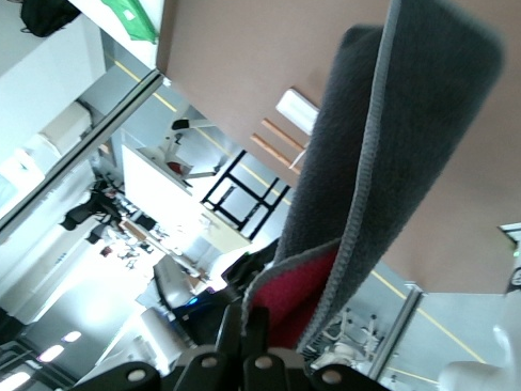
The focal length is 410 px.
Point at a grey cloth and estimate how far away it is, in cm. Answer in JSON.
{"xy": [410, 81], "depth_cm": 17.9}
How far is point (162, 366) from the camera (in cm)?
36.9
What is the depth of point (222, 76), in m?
1.117
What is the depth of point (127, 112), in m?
1.253
